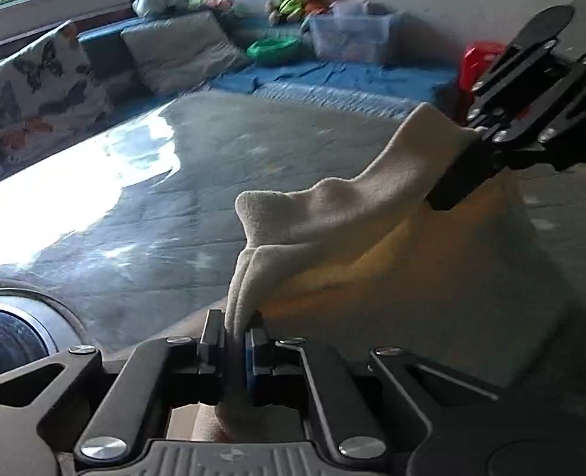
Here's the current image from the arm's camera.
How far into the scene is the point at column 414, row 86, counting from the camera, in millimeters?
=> Approx. 1700 mm
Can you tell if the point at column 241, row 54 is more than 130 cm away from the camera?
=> Yes
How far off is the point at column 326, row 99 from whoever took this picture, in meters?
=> Approx. 1.715 m
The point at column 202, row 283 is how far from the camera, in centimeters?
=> Approx. 31.0 cm
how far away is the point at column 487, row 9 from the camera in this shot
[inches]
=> Approx. 67.2 in
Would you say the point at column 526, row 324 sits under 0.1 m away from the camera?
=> No
